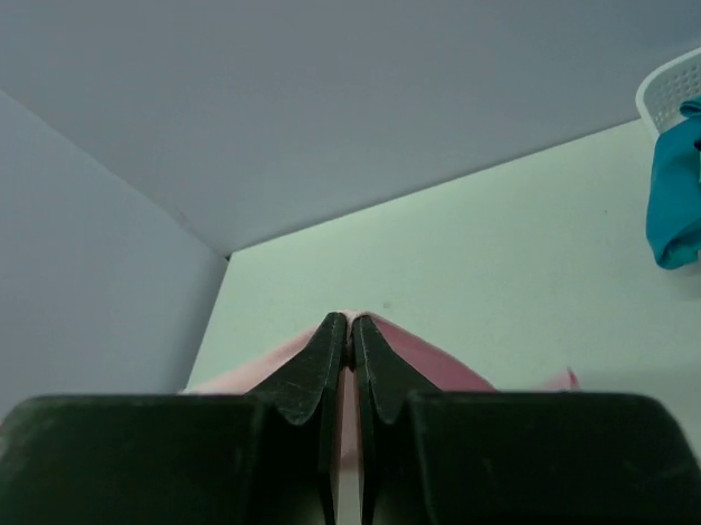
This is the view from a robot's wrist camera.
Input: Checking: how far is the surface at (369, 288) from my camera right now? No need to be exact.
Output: 32in
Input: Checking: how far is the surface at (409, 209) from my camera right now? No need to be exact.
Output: 35in
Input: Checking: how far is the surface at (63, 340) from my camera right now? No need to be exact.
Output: 32in
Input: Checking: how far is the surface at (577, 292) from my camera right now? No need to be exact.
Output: 24in
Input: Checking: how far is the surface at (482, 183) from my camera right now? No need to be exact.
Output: 32in
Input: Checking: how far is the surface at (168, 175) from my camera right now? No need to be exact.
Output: 38in
